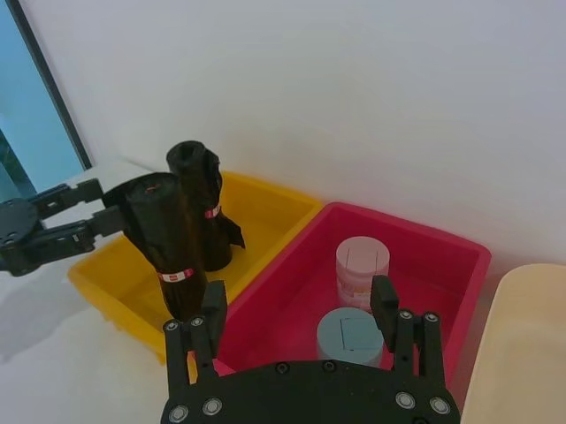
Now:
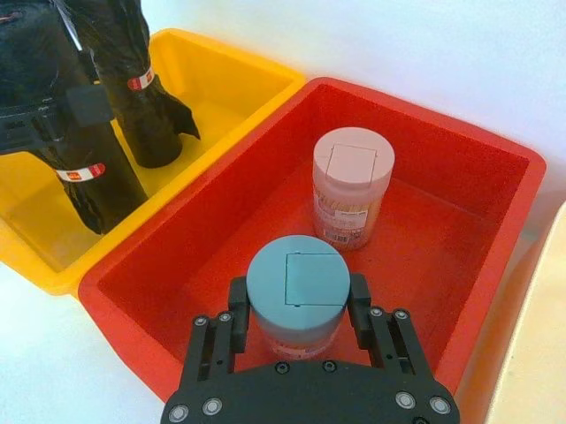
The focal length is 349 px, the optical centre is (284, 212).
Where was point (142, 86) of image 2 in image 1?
[214, 214]
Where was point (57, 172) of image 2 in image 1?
[162, 275]
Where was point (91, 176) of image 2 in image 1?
[184, 277]
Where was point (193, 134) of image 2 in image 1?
[239, 245]
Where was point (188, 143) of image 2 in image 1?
[236, 251]
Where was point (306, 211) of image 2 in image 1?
[330, 297]
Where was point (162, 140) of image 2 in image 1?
[221, 250]
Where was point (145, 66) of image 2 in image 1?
[217, 202]
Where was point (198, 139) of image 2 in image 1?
[243, 248]
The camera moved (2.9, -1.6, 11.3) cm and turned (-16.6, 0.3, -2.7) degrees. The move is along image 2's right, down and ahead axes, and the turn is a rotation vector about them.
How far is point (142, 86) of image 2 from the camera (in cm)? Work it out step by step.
In image 1: (214, 214)
Lens distortion: small
With the camera's turn undone = (214, 214) rotated by (16.6, -0.3, 2.7) degrees = (211, 107)
Shift in x = 211 − 142 = 69 px
Pixels from centre = 211 − 284 = -73 px
Depth = (focal length × move right − pixels from centre × move ahead) ÷ shift = (349 × 2.9 − (-73) × 11.3) ÷ 69 = (1012.1 − (-824.9)) ÷ 69 = 1837 ÷ 69 = 26.6 cm
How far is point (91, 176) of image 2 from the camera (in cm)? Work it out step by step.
In image 1: (184, 277)
Lens distortion: small
With the camera's turn undone = (184, 277) rotated by (16.6, -0.3, 2.7) degrees = (182, 170)
Shift in x = 182 − 91 = 91 px
Pixels from centre = 182 − 284 = -102 px
Depth = (focal length × move right − pixels from centre × move ahead) ÷ shift = (349 × 2.9 − (-102) × 11.3) ÷ 91 = (1012.1 − (-1152.6)) ÷ 91 = 2164.7 ÷ 91 = 23.8 cm
